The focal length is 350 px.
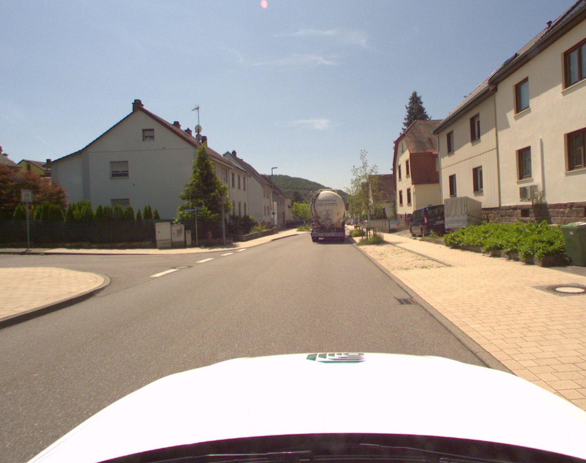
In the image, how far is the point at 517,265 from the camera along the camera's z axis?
8971mm

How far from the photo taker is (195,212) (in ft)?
77.3

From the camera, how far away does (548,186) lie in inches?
490

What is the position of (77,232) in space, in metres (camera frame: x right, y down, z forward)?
(-11.73, 0.03, 20.95)

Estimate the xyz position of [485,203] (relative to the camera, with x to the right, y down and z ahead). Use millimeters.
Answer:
(10189, -1449, 17587)

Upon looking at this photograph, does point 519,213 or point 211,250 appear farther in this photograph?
point 211,250

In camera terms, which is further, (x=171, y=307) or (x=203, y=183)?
(x=203, y=183)

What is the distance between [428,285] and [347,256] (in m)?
7.39

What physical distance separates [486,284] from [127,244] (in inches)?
749

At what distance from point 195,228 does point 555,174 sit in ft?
63.0

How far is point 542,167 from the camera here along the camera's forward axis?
12624 millimetres

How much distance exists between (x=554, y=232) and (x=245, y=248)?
16.2 m

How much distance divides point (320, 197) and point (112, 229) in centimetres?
1272

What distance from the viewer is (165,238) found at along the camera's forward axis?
70.0 ft

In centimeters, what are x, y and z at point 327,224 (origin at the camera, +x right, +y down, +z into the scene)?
(248, -50, 2436)

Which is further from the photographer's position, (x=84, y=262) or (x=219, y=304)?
(x=84, y=262)

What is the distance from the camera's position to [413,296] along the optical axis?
6.76 m

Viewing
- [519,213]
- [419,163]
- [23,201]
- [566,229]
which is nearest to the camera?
[566,229]

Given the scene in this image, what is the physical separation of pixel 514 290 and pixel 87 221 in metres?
21.4

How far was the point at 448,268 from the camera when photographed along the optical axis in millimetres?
9503

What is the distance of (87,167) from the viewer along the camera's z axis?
1165 inches

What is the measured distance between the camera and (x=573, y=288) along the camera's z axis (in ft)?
20.2

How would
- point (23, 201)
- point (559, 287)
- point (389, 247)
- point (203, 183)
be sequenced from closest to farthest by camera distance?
point (559, 287), point (389, 247), point (23, 201), point (203, 183)
